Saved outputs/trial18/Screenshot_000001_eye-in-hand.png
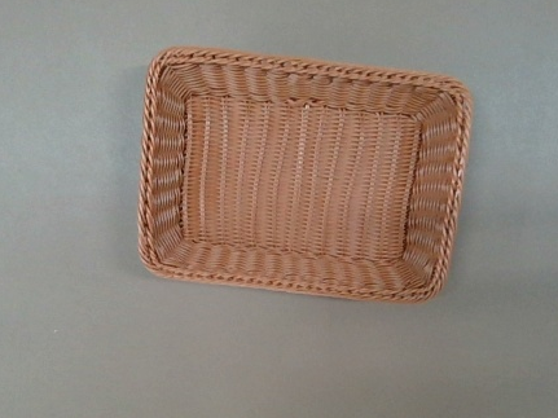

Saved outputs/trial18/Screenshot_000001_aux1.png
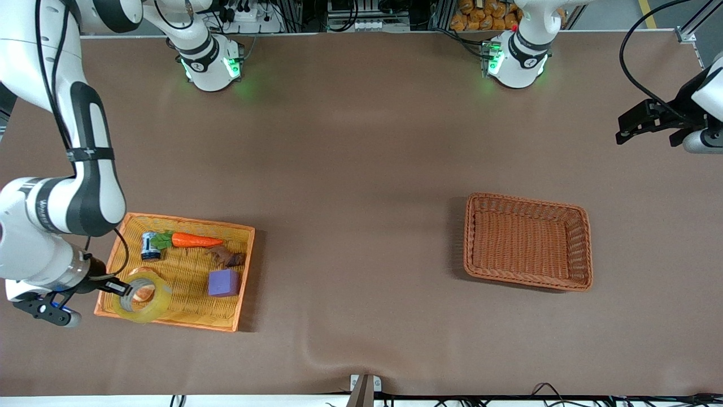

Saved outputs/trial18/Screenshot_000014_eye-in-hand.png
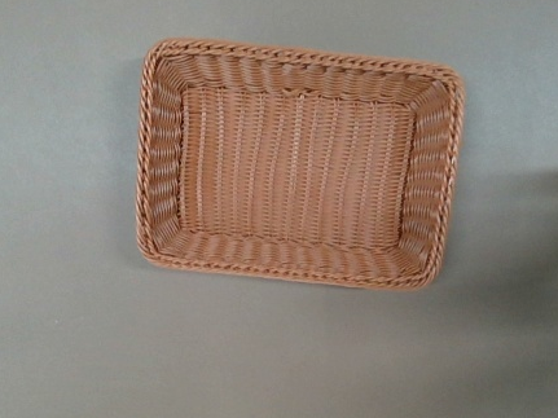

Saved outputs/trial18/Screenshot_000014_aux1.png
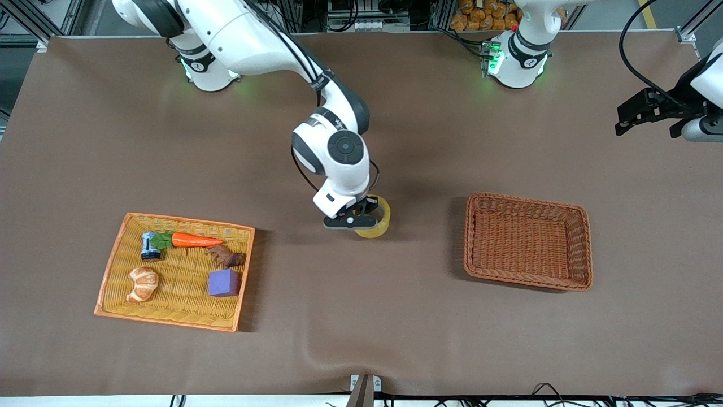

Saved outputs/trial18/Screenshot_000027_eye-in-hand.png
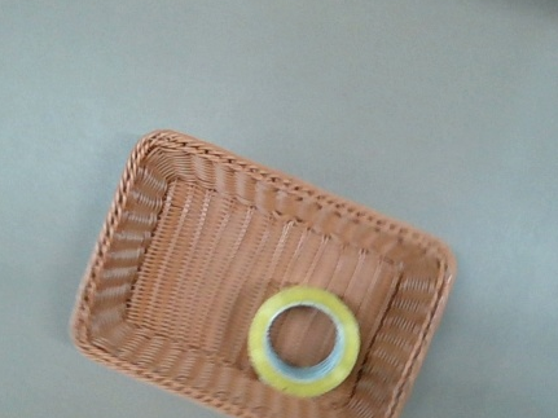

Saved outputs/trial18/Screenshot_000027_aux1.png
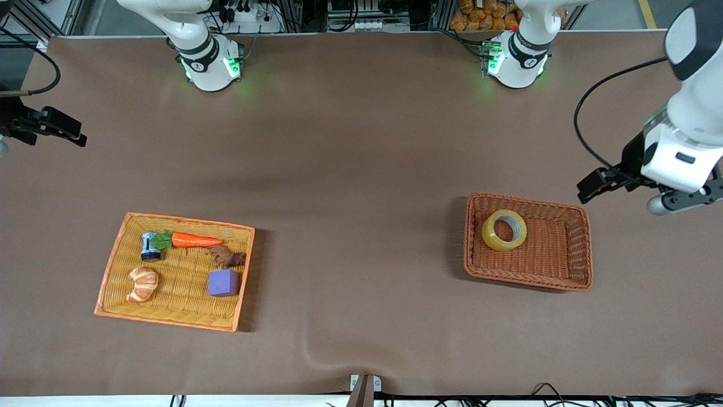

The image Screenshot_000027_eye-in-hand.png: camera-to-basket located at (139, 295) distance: 0.567 m
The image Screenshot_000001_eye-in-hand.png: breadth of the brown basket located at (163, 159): 0.347 m
